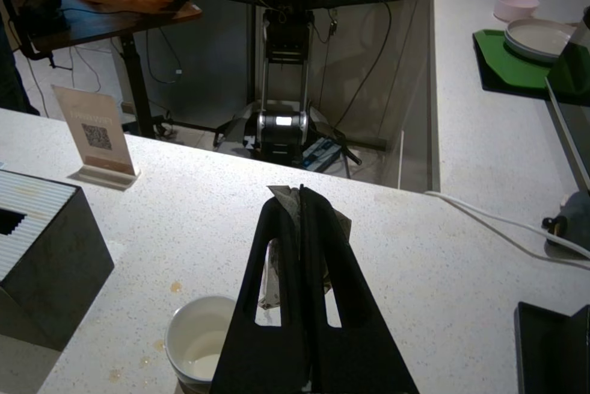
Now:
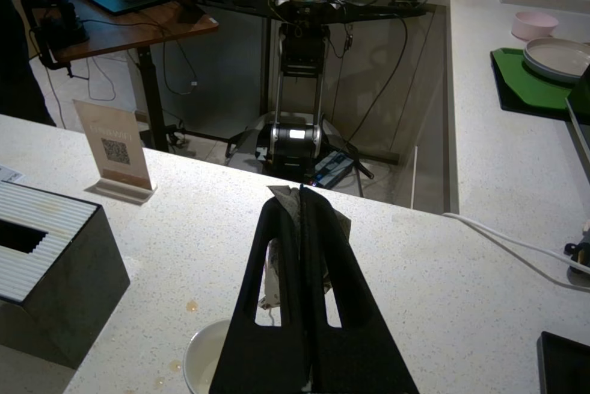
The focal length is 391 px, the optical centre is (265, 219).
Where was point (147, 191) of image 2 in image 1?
[130, 177]
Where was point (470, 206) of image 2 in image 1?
[451, 184]
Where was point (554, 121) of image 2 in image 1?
[534, 100]
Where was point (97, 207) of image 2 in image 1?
[76, 189]
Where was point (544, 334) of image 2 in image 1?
[521, 304]
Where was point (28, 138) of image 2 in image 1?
[9, 127]
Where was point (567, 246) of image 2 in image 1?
[544, 220]
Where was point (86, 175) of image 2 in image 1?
[69, 162]
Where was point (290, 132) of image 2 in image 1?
[277, 119]
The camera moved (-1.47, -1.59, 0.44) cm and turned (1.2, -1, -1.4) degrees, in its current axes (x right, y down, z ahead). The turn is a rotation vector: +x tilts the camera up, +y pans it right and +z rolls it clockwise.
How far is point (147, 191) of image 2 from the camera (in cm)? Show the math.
Same point in image 1: (130, 177)
Lens distortion: small
Without the rotation = (130, 177) rotated by (-1.2, 1, 1.4) degrees = (139, 182)
Shift in y = 182 - 191 = -9 px, too small to triangulate
Estimated depth ≈ 66.6 cm
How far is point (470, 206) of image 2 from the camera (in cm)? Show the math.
Same point in image 1: (451, 184)
Lens distortion: small
Without the rotation = (451, 184) rotated by (-1.2, 1, 1.4) degrees = (460, 197)
Shift in x = 460 - 470 = -10 px
Pixels from centre = 460 - 265 = 195 px
Depth = (focal length × move right - pixels from centre × move ahead) / shift = (391 × (-1.47) - 195 × 0.44) / (-10) = (-574.77 - 85.8) / (-10) = -660.57 / (-10) = 66.1 cm
